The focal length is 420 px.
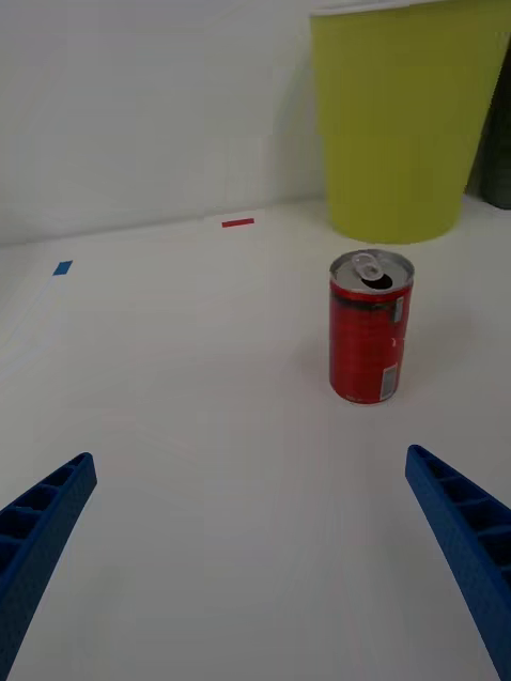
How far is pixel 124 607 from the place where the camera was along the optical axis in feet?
0.697

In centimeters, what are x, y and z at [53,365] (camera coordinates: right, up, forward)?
(-18.8, -2.3, 38.9)

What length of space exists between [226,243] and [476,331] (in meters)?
0.318

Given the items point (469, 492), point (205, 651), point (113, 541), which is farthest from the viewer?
point (113, 541)

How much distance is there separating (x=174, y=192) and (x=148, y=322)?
0.850 ft

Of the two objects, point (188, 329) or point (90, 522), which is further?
point (188, 329)

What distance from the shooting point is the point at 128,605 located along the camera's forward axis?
0.699 feet

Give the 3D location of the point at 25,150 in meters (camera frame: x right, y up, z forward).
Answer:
(-0.302, 0.250, 0.546)

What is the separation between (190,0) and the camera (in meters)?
0.469

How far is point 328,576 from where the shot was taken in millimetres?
213

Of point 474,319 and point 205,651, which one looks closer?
point 205,651

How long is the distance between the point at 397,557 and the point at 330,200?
422mm

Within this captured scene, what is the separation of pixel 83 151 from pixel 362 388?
19.26 inches

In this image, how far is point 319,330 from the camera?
38.4cm

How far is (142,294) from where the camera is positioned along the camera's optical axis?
471mm

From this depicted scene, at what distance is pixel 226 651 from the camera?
0.192 metres

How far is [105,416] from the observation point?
1.074ft
